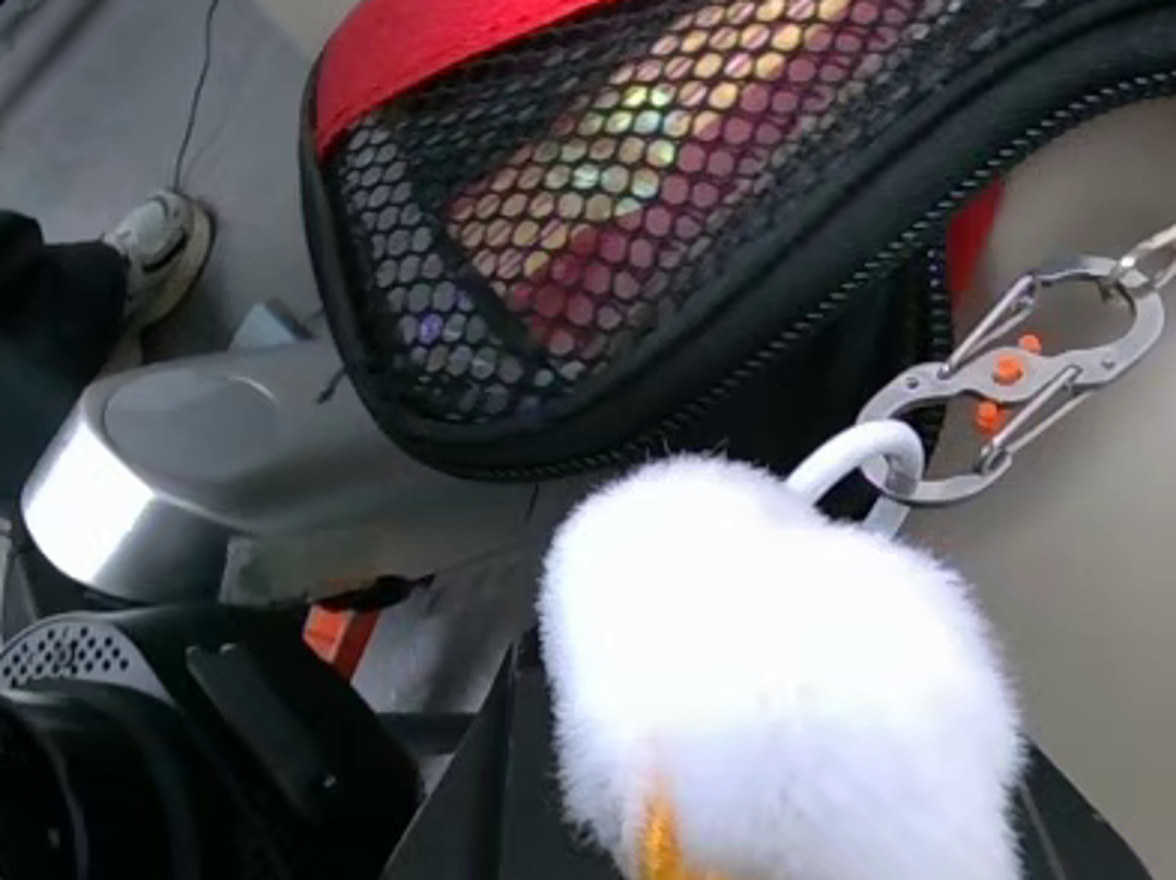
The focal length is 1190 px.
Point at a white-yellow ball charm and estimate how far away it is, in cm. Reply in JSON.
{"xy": [806, 707], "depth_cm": 6.5}
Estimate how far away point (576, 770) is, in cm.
7.0
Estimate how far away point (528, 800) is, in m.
0.072
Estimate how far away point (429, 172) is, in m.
0.162
